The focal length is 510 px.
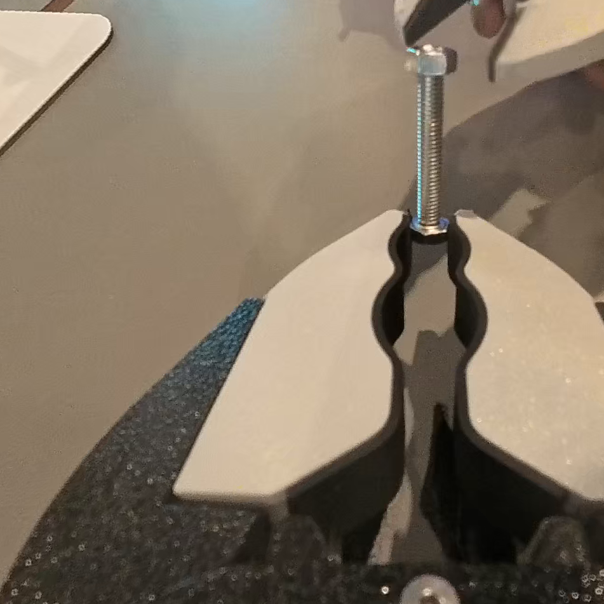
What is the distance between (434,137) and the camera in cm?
10.8

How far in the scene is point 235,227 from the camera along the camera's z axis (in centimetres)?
22.9

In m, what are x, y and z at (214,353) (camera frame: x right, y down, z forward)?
(-0.013, 0.008, 0.090)

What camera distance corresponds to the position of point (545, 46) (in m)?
0.086

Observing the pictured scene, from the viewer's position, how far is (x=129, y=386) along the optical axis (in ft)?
0.676

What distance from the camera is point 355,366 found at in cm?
8.3

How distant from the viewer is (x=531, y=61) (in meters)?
0.088

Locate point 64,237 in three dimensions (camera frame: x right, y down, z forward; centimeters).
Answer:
(-10.2, -3.1, 26.0)

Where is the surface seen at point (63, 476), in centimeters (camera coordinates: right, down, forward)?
(-7.4, 5.5, 19.7)

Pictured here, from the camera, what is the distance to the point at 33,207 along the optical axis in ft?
0.909

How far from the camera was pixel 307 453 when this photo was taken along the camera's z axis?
72 mm

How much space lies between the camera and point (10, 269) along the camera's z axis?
0.259m
